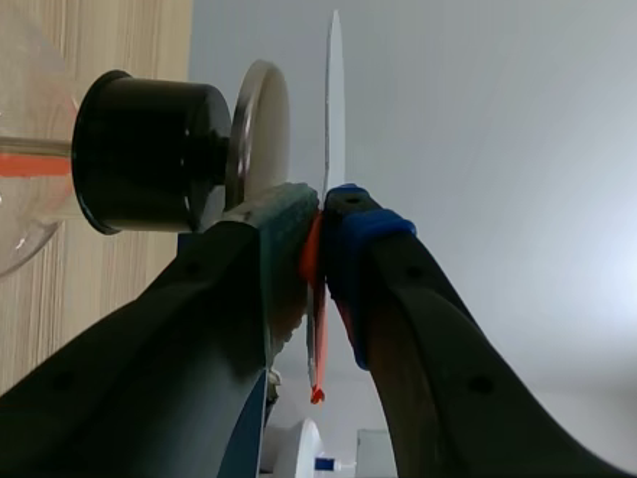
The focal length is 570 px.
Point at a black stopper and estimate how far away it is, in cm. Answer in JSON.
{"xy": [149, 161], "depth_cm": 12.1}
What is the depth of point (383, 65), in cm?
110.7
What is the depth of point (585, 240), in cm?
157.2
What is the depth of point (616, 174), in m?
1.343
